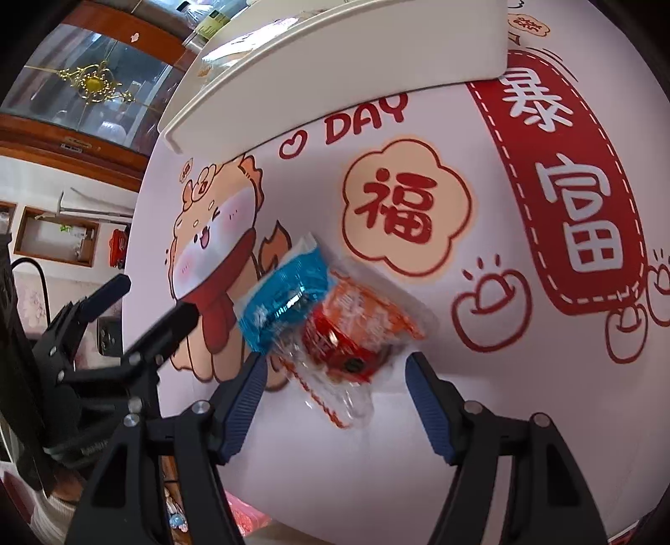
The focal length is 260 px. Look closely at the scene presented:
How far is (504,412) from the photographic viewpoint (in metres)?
0.10

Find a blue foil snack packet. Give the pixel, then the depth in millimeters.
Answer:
(284, 293), 149 millimeters

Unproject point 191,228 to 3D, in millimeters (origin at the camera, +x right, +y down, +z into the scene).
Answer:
(-166, -70, 256)

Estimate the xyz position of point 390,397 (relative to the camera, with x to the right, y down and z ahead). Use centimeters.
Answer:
(3.1, 6.1, 13.2)

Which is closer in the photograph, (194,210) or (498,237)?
(498,237)

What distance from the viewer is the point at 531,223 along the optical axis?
10.3 centimetres

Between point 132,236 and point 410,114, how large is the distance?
1.816ft

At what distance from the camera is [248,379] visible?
9.4 cm

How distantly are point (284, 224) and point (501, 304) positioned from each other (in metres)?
0.15

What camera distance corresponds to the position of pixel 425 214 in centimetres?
13.3

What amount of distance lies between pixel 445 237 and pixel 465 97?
108 mm

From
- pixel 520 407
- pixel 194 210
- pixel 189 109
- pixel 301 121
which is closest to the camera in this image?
pixel 520 407

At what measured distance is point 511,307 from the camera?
0.348 feet

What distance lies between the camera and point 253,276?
7.59 inches

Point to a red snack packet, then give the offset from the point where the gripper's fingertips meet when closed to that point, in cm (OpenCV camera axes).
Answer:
[351,327], offset (0.6, -1.9, -1.5)

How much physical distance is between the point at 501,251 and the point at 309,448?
0.566 ft

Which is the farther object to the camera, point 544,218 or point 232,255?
point 232,255

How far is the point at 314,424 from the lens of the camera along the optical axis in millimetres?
154

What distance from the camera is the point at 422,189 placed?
0.14 metres

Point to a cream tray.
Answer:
(335,63)
